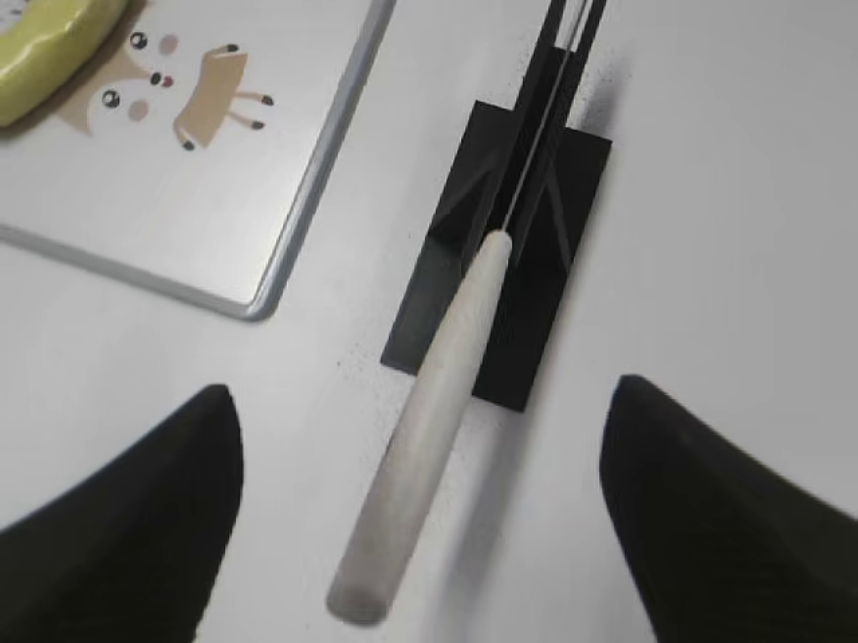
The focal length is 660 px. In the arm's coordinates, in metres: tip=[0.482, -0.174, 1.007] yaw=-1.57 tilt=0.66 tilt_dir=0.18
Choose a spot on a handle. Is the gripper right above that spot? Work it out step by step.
Handle: pixel (429, 444)
Spot straight below the gripper: (454, 439)
Offset right in the picture ≈ -0.007 m
Offset up in the picture ≈ -0.001 m
Picture right, in the arm's axes = (cos(yaw), sin(yaw)) = (cos(-1.57), sin(-1.57)) = (0.001, -1.000)
Picture up, in the arm's axes = (-sin(yaw), cos(yaw)) = (1.000, 0.001)
Move = offset right * picture right + offset up * picture up = -0.007 * (0.001, -1.000) + (-0.001) * (1.000, 0.001) = (-0.001, 0.007) m
Goal = tip + move = (0.482, -0.174) + (-0.001, 0.007) = (0.481, -0.167) m
Distance to move = sqrt((-0.001)^2 + 0.007^2) = 0.007 m
Lined up (within 0.02 m)? 0.007 < 0.02, so yes
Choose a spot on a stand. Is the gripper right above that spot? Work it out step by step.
Stand: pixel (536, 201)
Spot straight below the gripper: (454, 439)
Offset right in the picture ≈ 0.028 m
Offset up in the picture ≈ 0.079 m
Picture right, in the arm's axes = (cos(yaw), sin(yaw)) = (cos(-1.57), sin(-1.57)) = (0.001, -1.000)
Picture up, in the arm's axes = (-sin(yaw), cos(yaw)) = (1.000, 0.001)
Move = offset right * picture right + offset up * picture up = 0.028 * (0.001, -1.000) + 0.079 * (1.000, 0.001) = (0.079, -0.028) m
Goal = tip + move = (0.482, -0.174) + (0.079, -0.028) = (0.561, -0.202) m
Distance to move = sqrt(0.079^2 + (-0.028)^2) = 0.084 m
Lined up (within 0.02 m)? 0.084 >= 0.02, so no
